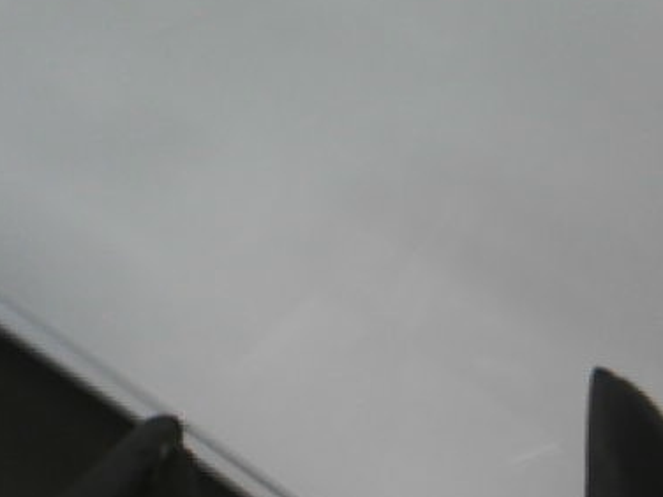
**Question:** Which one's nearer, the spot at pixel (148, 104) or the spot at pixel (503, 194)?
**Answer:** the spot at pixel (503, 194)

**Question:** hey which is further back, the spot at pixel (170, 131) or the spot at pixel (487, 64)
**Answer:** the spot at pixel (170, 131)

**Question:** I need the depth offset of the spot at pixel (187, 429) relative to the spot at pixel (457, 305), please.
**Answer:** 9.5 centimetres

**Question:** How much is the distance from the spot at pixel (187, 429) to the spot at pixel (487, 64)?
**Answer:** 26.5 centimetres

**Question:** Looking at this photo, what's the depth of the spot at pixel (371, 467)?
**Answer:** 44.4 centimetres

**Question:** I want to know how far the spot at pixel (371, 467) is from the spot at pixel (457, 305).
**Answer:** 10.2 centimetres

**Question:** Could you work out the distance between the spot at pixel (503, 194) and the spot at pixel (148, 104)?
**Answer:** 19.5 centimetres

